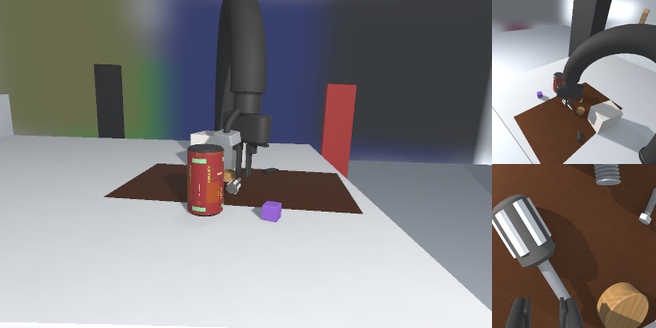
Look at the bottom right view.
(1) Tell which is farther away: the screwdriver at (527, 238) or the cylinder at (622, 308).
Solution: cylinder
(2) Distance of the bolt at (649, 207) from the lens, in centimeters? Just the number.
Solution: 11.3
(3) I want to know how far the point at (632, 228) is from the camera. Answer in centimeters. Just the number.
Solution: 12.0
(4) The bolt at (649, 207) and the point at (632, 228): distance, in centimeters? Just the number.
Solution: 2.2
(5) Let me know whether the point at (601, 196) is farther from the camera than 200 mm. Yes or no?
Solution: No
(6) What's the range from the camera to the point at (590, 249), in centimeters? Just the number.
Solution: 11.5
